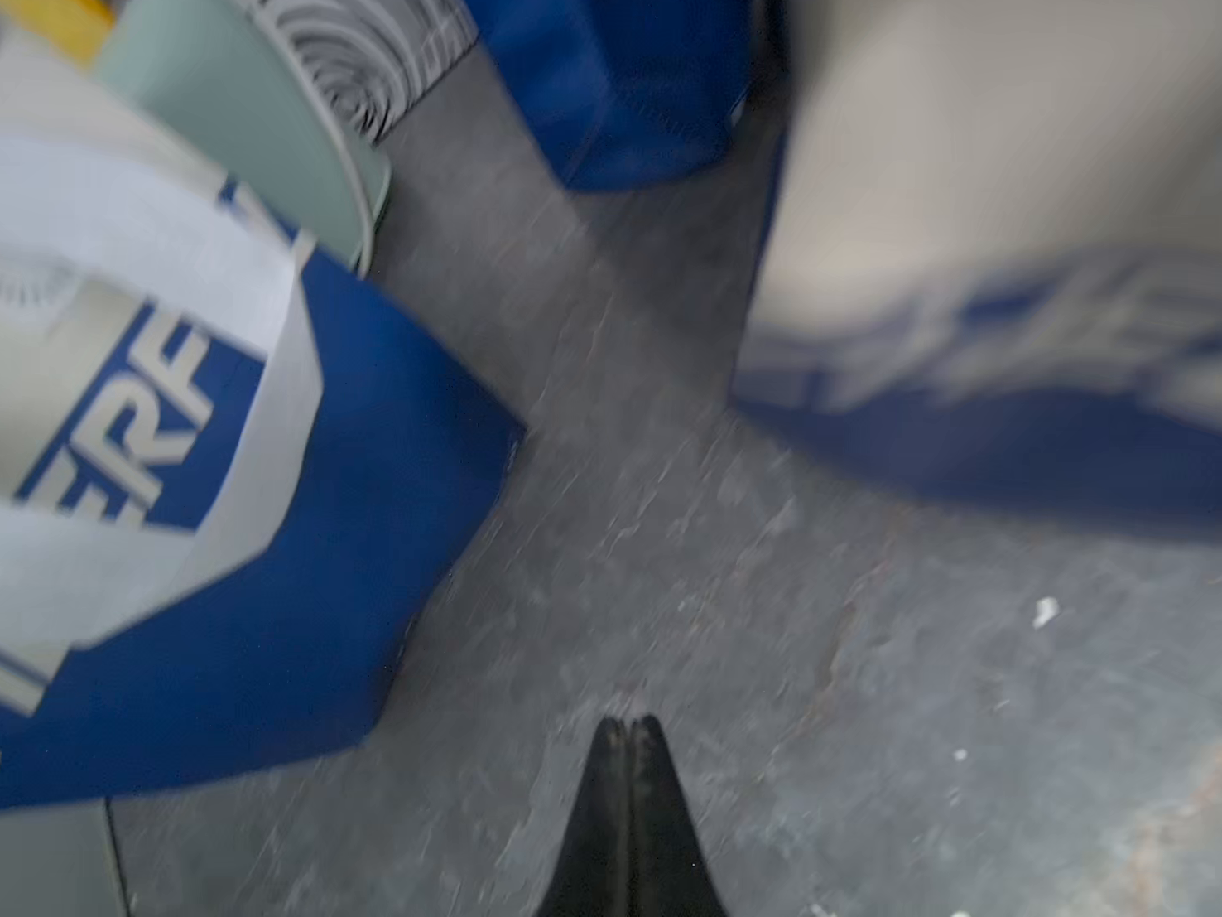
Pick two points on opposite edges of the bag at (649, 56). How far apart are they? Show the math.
Real size ≈ 13.4 cm
Edges: (492, 56), (749, 56)
Size in the image = 749 − 492 = 257 px
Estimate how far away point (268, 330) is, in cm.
14.4
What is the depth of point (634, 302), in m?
0.334
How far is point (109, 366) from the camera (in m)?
0.166
